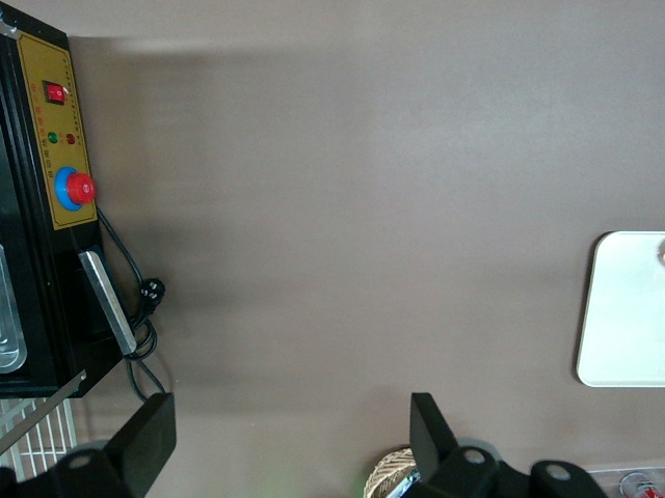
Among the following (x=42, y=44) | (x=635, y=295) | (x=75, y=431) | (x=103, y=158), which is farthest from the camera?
(x=75, y=431)

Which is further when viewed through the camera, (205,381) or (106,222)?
(205,381)

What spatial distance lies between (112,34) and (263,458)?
67.6 cm

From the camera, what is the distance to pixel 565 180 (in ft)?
1.87

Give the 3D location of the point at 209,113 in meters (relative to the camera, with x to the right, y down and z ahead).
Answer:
(-0.173, -0.193, 0.550)

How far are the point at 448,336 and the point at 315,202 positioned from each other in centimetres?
29.4

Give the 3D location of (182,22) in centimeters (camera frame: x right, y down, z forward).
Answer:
(-20.0, -30.4, 52.4)

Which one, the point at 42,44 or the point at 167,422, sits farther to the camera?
the point at 42,44

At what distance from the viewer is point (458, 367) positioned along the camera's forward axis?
0.64 m

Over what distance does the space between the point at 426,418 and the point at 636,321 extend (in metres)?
0.67

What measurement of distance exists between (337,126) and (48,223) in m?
0.37

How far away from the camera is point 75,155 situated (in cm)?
51.5

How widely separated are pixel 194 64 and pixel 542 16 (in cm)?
46.2

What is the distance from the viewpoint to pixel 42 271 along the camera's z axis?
1.488 feet

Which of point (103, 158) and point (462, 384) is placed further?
point (462, 384)

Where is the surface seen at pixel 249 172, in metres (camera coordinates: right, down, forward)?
(-0.120, -0.115, 0.568)

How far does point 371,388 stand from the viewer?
65.3 centimetres

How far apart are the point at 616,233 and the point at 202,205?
603 millimetres

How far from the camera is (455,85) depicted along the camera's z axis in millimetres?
541

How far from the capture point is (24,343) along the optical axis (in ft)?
1.51

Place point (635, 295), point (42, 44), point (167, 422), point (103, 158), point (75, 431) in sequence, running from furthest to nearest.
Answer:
point (75, 431), point (635, 295), point (103, 158), point (42, 44), point (167, 422)

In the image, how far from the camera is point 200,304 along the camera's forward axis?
2.019 ft

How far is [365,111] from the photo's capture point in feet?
1.80
